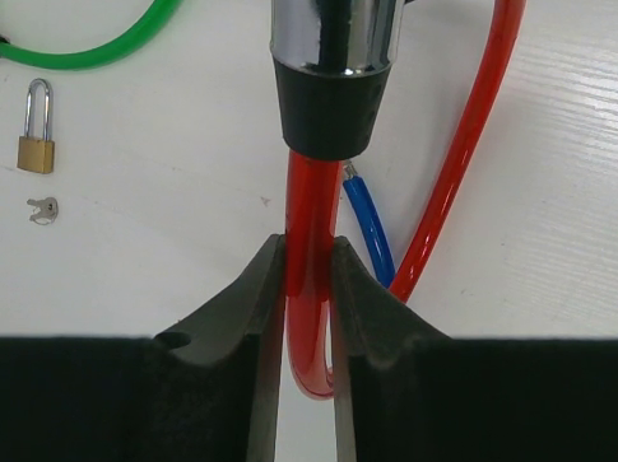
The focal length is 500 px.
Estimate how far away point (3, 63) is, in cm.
40.0
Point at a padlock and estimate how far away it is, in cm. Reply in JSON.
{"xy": [37, 150], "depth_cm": 38.3}
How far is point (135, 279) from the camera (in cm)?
37.4
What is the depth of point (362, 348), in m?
0.07
